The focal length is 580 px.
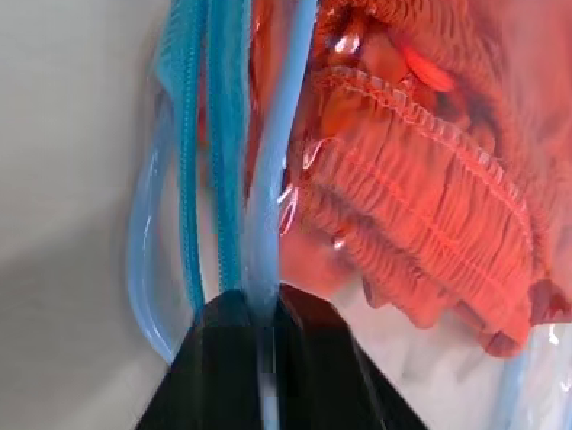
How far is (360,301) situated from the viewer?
0.541ft

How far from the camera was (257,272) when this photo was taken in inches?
3.42

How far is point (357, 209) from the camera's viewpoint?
0.124 meters

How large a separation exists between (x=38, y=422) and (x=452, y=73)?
0.384ft

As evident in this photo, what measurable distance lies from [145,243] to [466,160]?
7.4 cm

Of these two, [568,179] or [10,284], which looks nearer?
[10,284]

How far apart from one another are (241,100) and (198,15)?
20mm

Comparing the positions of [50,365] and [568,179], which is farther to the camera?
[568,179]

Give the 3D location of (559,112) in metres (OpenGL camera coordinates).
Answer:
(0.076, 0.028, -0.173)

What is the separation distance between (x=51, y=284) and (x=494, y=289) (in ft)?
0.355

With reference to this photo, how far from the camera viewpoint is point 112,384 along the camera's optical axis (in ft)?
0.388

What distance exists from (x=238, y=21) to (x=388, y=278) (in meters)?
0.069

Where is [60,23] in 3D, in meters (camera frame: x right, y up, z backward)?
(-0.047, 0.040, -0.116)

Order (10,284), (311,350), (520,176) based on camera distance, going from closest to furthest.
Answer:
1. (311,350)
2. (10,284)
3. (520,176)

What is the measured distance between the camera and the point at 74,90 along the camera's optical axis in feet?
0.386

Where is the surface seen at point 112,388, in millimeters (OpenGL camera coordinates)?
(-37, -38, -118)

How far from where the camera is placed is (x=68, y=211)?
11.5 cm

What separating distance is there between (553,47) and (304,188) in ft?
0.320

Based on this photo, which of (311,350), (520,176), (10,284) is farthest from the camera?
(520,176)

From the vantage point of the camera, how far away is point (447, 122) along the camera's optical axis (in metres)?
0.131

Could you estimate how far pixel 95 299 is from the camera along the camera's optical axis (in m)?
0.117

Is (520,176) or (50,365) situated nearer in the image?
(50,365)

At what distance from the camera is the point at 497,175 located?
0.143 metres
